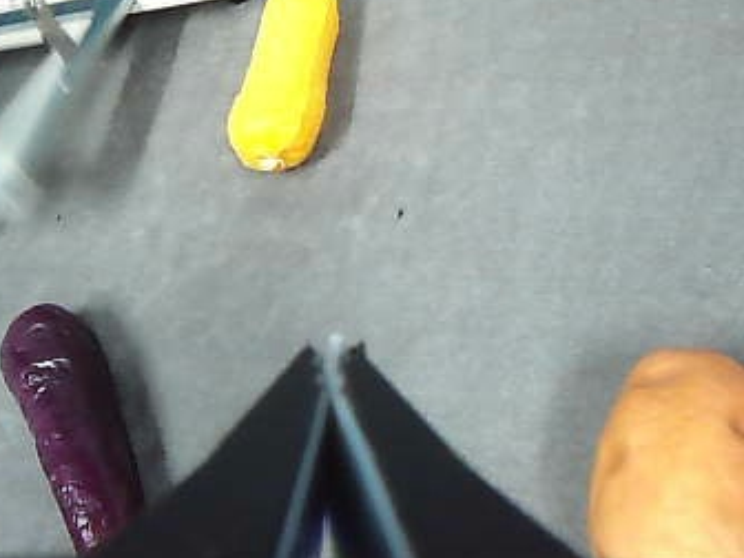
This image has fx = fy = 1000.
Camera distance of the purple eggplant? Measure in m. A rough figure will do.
It's roughly 0.46 m from the lens.
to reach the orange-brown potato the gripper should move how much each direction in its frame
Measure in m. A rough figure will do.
Move 0.11 m to the right, 0.12 m down and 0.13 m forward.
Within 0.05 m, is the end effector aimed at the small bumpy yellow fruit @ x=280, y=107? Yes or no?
no
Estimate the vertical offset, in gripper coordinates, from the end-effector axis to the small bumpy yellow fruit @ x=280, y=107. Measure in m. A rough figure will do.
In gripper coordinates, the vertical correction needed to align with the small bumpy yellow fruit @ x=280, y=107 is 0.07 m down.
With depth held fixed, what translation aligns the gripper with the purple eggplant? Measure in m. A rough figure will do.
Slide 0.13 m to the left and 0.18 m down.
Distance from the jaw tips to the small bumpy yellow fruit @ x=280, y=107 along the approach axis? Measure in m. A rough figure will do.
Roughly 0.35 m ahead of the tips.
